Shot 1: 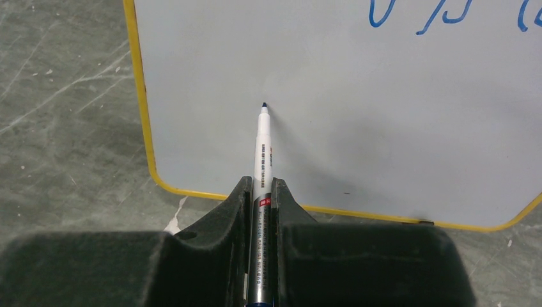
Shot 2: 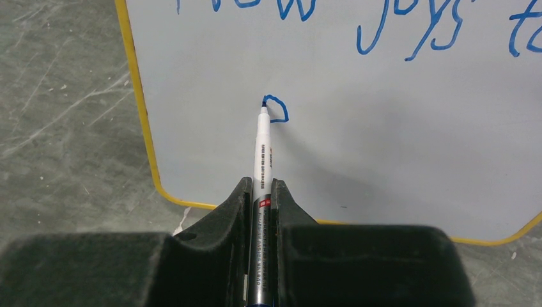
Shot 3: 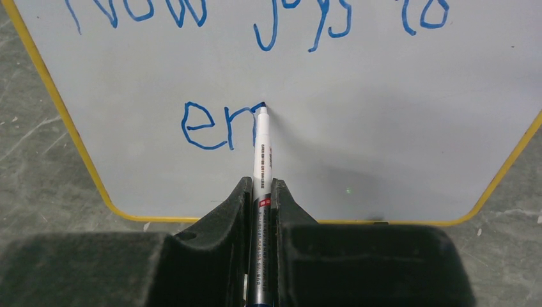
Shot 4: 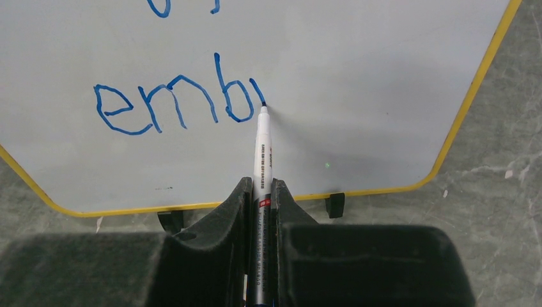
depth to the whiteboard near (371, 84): 18.7 centimeters.
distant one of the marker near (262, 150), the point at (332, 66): The point at (332, 66).
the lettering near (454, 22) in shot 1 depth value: 16.1 centimeters.
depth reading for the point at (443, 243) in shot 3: 3.4 centimeters.
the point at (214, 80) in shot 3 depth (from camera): 18.2 centimeters.
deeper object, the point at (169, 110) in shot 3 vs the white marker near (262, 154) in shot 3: The point at (169, 110) in shot 3.
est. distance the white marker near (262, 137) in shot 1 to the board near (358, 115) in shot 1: 8.0 centimeters.
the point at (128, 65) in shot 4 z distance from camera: 16.8 centimeters.
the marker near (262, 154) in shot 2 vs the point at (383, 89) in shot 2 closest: The marker near (262, 154) in shot 2.
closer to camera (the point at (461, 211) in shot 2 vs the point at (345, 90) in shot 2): The point at (345, 90) in shot 2.
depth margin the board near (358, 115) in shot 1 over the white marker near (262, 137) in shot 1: 4.0 centimeters.
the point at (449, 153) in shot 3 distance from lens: 21.8 centimeters.
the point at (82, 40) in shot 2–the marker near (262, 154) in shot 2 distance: 30.9 centimeters.
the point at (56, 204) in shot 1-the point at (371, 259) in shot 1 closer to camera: The point at (371, 259) in shot 1.
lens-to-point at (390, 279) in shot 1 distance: 3.1 centimeters.
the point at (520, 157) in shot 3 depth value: 32.4 centimeters.
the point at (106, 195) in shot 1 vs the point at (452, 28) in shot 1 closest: The point at (452, 28) in shot 1.
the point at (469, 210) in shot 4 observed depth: 28.7 centimeters.
